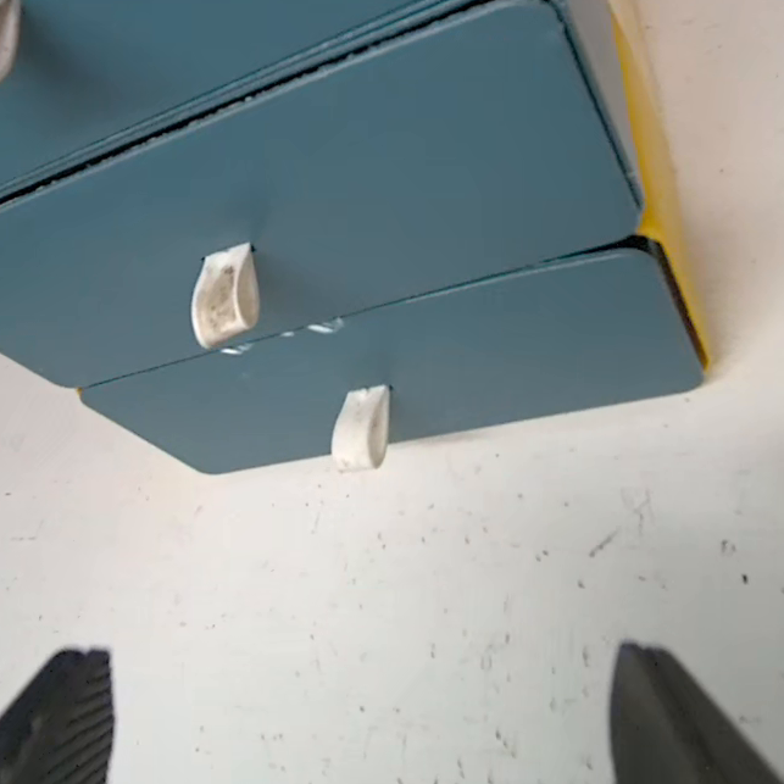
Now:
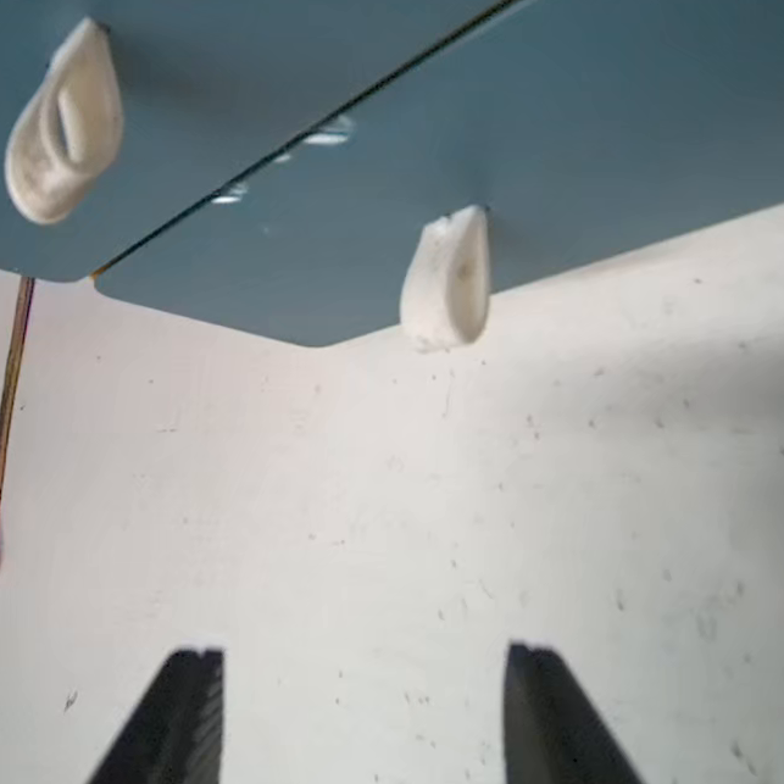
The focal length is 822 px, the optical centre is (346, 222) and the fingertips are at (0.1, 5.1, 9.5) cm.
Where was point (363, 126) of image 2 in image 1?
[347, 327]
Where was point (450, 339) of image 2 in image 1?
[366, 464]
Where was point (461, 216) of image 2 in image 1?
[376, 390]
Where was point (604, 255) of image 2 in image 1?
[444, 432]
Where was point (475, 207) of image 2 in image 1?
[385, 386]
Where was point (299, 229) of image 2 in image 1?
[267, 381]
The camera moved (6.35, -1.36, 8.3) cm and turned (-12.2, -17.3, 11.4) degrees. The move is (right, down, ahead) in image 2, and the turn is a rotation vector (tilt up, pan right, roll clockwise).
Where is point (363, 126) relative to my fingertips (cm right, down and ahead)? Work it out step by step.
In image 1: (347, 327)
Lens distortion: small
Corrected for the turn = (347, 327) rotated by (12.2, 17.3, -11.4) degrees = (606, 124)
Disparity in x = 606 − 363 = 243 px
Pixels from centre = 606 − 346 = 260 px
Depth = (focal length × move right − pixels from centre × move ahead) / disparity = (822 × 6.35 − 260 × 8.3) / 243 = (5219.7 − 2158) / 243 = 3061.7 / 243 = 12.6 cm
Right of the camera = (x − centre x) × depth / focal length = (363 − 346) × 12.6 / 822 = 0.3 cm
Down from the camera = (y − centre y) × depth / focal length = (126 − 222) × 12.6 / 822 = -1.5 cm
From the fingertips = (right, down, depth) − fingertips = (0.3, -1.5, 12.6) − (0.1, 5.1, 9.5) = (0.2, -6.6, 3.1) cm
Between the fingers? no
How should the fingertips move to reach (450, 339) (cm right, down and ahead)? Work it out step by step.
In image 1: (366, 464)
Lens distortion: small
Corrected for the turn = (366, 464) rotated by (12.2, 17.3, -11.4) degrees = (650, 257)
Disparity in x = 650 − 450 = 200 px
Pixels from centre = 650 − 346 = 304 px
Depth = (focal length × move right − pixels from centre × move ahead) / disparity = (822 × 6.35 − 304 × 8.3) / 200 = (5219.7 − 2523.2) / 200 = 2696.5 / 200 = 13.5 cm
Right of the camera = (x − centre x) × depth / focal length = (450 − 346) × 13.5 / 822 = 1.7 cm
Down from the camera = (y − centre y) × depth / focal length = (339 − 222) × 13.5 / 822 = 1.9 cm
From the fingertips = (right, down, depth) − fingertips = (1.7, 1.9, 13.5) − (0.1, 5.1, 9.5) = (1.6, -3.2, 4.0) cm
Between the fingers? no
